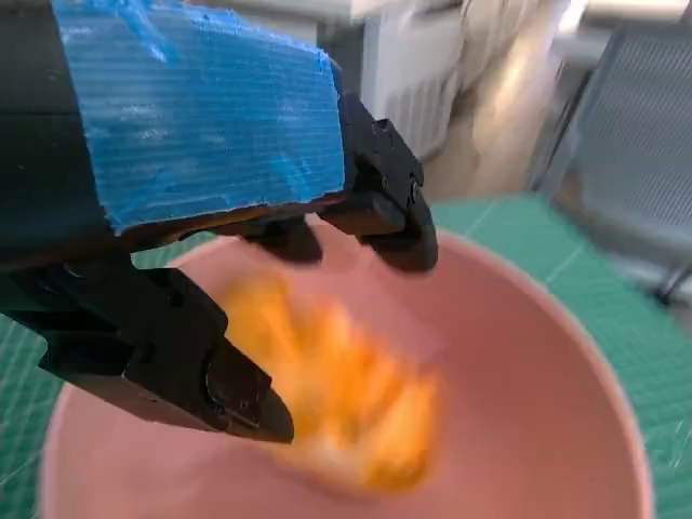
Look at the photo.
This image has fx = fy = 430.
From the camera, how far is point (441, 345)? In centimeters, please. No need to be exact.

approximately 23 centimeters

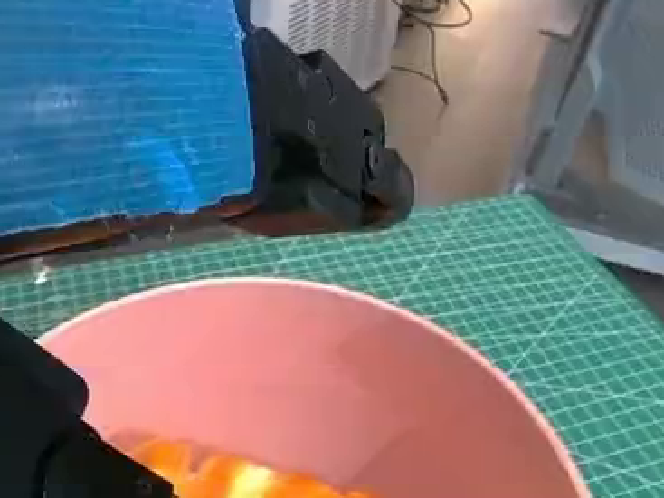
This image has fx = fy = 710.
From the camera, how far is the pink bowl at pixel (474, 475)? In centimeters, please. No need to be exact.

approximately 25 centimeters

